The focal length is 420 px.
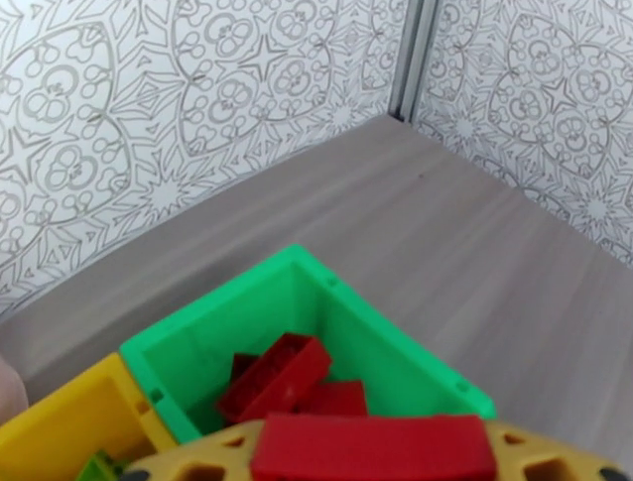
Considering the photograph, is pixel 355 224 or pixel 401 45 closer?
pixel 355 224

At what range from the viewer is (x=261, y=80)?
1.268 ft

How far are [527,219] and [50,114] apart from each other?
456 mm

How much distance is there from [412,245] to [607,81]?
29.7cm

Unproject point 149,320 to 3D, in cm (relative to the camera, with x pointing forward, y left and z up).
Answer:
(28.9, 12.7, -5.9)

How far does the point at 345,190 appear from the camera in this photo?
40.7 centimetres

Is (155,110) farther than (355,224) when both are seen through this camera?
No

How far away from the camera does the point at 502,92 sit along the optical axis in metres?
0.456

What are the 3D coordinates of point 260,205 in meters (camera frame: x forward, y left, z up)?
(0.385, 0.052, 0.032)

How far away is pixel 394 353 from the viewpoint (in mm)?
202

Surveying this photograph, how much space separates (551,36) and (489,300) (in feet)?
1.036

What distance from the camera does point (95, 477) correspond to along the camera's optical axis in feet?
0.544

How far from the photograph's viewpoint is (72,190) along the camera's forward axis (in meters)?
0.301

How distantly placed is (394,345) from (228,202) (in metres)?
0.238

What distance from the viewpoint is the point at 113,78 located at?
27.5 centimetres

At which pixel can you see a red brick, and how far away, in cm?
(376, 470), 6.5 cm

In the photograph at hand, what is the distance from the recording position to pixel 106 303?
0.295m

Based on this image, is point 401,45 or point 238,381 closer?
point 238,381
